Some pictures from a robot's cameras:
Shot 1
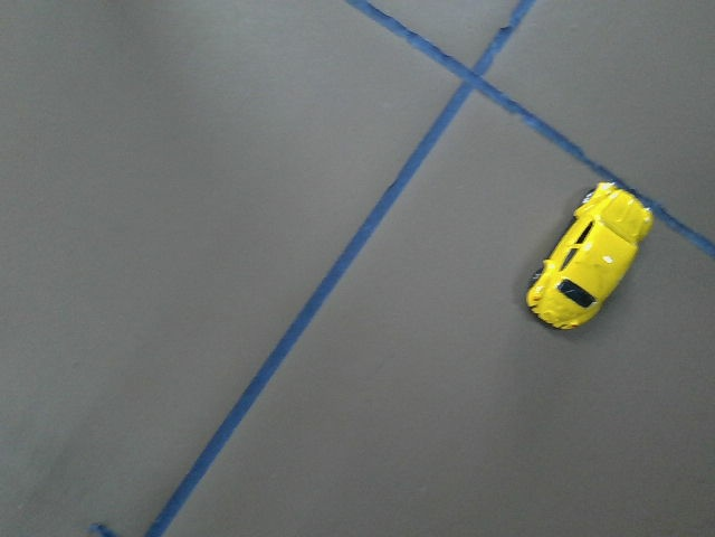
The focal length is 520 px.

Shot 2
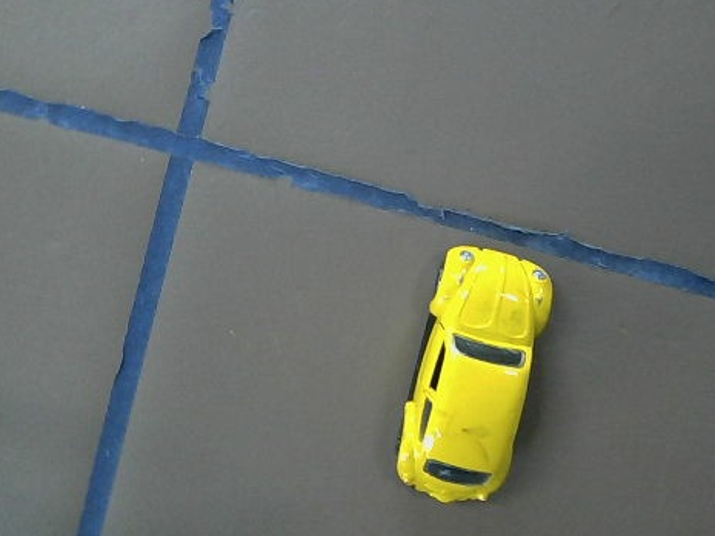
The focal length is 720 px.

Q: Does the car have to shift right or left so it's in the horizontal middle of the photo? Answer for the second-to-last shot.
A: left
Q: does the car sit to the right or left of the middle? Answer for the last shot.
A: right
